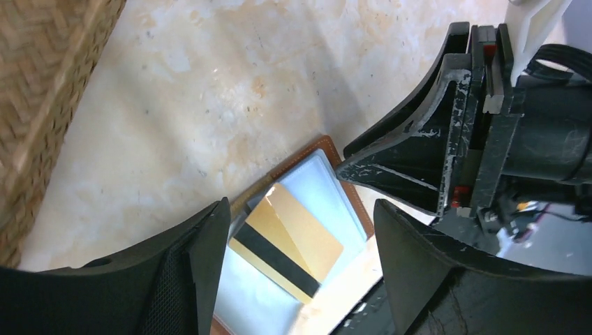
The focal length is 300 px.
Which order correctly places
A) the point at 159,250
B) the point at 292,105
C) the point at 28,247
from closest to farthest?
the point at 159,250 → the point at 28,247 → the point at 292,105

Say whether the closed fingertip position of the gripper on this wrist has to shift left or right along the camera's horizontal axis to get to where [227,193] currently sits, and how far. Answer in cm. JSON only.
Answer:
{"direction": "left", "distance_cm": 5.0}

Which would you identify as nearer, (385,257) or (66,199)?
(385,257)

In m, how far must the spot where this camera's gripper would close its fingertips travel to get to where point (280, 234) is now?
0.074

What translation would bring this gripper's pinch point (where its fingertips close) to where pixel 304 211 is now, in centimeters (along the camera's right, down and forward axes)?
(0.3, 1.3, 7.5)

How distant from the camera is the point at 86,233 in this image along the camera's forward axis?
0.165 meters

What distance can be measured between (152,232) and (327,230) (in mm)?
123

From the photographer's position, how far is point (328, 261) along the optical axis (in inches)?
9.34

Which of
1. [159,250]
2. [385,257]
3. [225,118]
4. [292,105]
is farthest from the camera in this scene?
[292,105]

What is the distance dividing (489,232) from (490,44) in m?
0.298

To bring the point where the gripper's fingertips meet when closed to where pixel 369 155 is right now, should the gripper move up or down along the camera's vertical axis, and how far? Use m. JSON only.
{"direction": "up", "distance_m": 0.027}

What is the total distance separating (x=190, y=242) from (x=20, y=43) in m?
0.141

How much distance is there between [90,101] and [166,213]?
0.248 feet

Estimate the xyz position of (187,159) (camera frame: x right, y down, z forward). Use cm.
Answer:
(-7.2, -0.5, 19.1)

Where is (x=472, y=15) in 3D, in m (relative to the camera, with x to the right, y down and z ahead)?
(0.197, -0.176, 0.343)

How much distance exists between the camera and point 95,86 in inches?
6.46

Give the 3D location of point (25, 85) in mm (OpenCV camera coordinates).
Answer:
(-137, -41, 148)

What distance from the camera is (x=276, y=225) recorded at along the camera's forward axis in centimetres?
21.4

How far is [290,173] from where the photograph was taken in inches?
8.63

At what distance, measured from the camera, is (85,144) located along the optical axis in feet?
0.535

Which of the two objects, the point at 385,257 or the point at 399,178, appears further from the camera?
the point at 399,178

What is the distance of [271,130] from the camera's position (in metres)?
0.220

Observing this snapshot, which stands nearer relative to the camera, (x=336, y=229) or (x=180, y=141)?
(x=180, y=141)

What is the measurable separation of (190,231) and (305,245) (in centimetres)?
13.8

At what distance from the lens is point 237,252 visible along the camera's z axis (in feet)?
0.666

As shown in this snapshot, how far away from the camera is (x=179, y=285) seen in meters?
0.088
